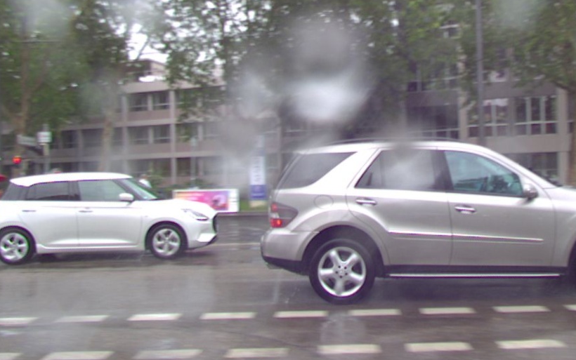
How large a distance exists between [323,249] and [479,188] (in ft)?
5.86

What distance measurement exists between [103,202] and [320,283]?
5.76 meters

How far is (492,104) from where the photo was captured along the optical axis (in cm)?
5013

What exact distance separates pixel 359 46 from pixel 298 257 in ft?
134

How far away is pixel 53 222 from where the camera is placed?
39.3 ft

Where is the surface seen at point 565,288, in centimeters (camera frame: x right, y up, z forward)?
(298, -114, 728)

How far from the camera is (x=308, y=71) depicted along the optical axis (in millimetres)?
49655

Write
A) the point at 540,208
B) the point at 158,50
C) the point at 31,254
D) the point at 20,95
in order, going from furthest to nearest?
the point at 20,95 → the point at 158,50 → the point at 31,254 → the point at 540,208

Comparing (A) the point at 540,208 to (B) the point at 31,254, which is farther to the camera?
(B) the point at 31,254

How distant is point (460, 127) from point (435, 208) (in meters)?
45.2

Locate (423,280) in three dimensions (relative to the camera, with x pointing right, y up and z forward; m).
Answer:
(1.46, -1.05, 7.42)

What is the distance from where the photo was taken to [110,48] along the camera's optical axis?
33.0m

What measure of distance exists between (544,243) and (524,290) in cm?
58

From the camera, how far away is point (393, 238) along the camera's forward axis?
747 centimetres

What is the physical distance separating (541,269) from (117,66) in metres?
32.0

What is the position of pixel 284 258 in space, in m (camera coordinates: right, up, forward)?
(-0.02, -0.86, 7.93)

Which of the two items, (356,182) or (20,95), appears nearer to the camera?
(356,182)

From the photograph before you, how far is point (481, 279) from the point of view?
7.40m

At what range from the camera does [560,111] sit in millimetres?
47860

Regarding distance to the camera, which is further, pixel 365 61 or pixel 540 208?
pixel 365 61

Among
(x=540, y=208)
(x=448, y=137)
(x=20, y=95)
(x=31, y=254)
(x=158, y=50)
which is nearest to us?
(x=540, y=208)

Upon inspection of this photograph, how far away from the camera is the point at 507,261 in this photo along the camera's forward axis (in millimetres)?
7336

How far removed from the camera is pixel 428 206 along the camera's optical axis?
7.49 m
